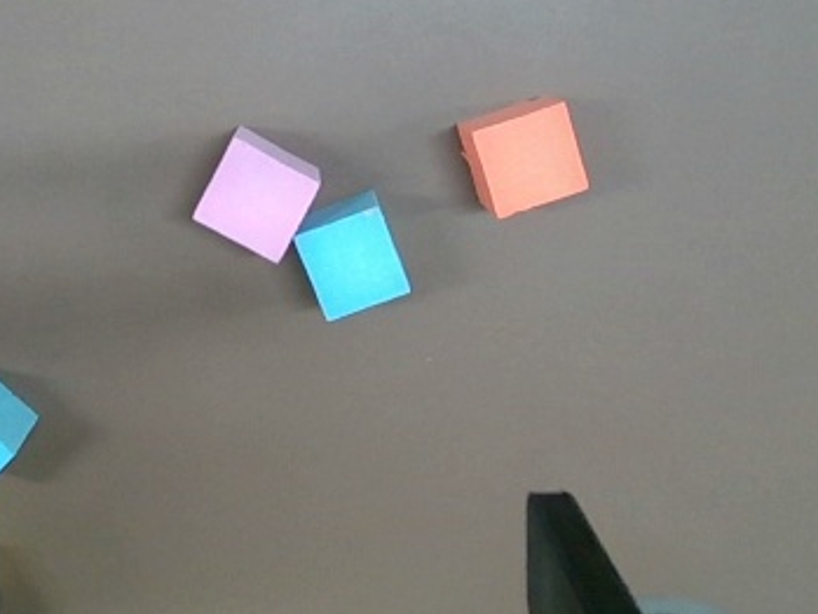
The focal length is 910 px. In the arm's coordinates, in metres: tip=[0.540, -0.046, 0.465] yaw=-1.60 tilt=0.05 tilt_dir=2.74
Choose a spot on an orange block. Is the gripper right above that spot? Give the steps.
Orange block: pixel (521, 151)
Where the gripper would land: (309, 161)
Error right in the image ~ 0.133 m
Error up in the image ~ 0.009 m
Image right, in the arm's axes = (cos(yaw), sin(yaw)) = (cos(-1.60), sin(-1.60)) = (-0.029, -1.000)
Image up, in the arm's axes = (-sin(yaw), cos(yaw)) = (1.000, -0.029)
Move = error right * image right + error up * image up = 0.133 * (-0.029, -1.000) + 0.009 * (1.000, -0.029) = (0.005, -0.133) m
New position = tip + move = (0.540, -0.046) + (0.005, -0.133) = (0.545, -0.179) m
Distance to move = sqrt(0.005**2 + (-0.133)**2) = 0.133 m
Lined up (within 0.02 m)? 0.133 >= 0.02, so no
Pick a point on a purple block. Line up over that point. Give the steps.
Purple block: pixel (261, 190)
Where the gripper would land: (309, 161)
Error right in the image ~ -0.031 m
Error up in the image ~ -0.014 m
Image right, in the arm's axes = (cos(yaw), sin(yaw)) = (cos(-1.60), sin(-1.60)) = (-0.029, -1.000)
Image up, in the arm's axes = (-sin(yaw), cos(yaw)) = (1.000, -0.029)
Move = error right * image right + error up * image up = -0.031 * (-0.029, -1.000) + (-0.014) * (1.000, -0.029) = (-0.013, 0.031) m
New position = tip + move = (0.540, -0.046) + (-0.013, 0.031) = (0.527, -0.015) m
Distance to move = sqrt((-0.013)**2 + 0.031**2) = 0.034 m
Lined up before moving (within 0.02 m)? 0.034 >= 0.02, so no
